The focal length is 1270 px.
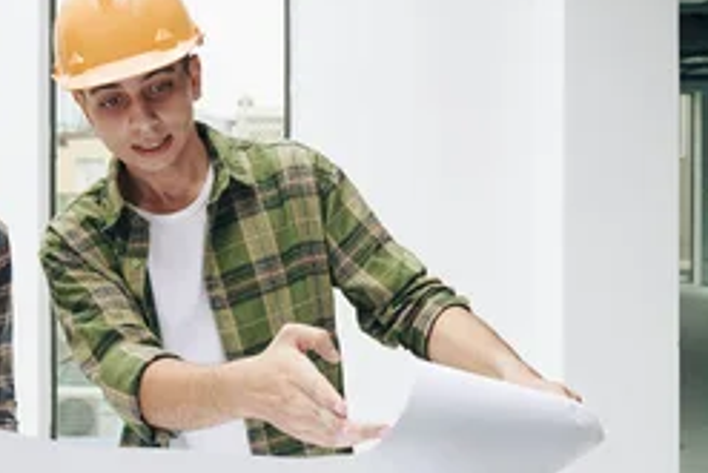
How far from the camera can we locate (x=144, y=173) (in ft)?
4.49

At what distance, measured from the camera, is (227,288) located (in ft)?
4.61

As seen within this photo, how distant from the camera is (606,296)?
3317mm

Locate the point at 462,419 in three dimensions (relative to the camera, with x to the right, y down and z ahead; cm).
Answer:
(8, 14, 98)

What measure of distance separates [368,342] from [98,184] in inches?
83.3

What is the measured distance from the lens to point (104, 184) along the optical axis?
1390mm

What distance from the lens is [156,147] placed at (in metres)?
1.31

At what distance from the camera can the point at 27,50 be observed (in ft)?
11.0

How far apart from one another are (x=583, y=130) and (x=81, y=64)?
7.20 feet

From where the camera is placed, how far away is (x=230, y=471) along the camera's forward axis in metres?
0.98

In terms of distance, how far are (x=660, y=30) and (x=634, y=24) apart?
0.21 feet

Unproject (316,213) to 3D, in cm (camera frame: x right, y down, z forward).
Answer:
(-4, -3, 147)

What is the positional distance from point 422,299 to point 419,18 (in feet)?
7.21

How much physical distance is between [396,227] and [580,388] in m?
0.64

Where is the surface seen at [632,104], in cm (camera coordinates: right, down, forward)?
(69, -33, 331)

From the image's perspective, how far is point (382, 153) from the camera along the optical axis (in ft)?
11.5

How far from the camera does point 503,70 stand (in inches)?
140

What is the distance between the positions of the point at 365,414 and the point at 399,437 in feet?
8.01

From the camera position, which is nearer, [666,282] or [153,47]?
[153,47]

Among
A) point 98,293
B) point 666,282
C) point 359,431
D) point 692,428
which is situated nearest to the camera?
point 359,431

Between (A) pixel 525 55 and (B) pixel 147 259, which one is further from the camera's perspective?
(A) pixel 525 55

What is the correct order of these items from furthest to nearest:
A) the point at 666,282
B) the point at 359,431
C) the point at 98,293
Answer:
the point at 666,282 → the point at 98,293 → the point at 359,431
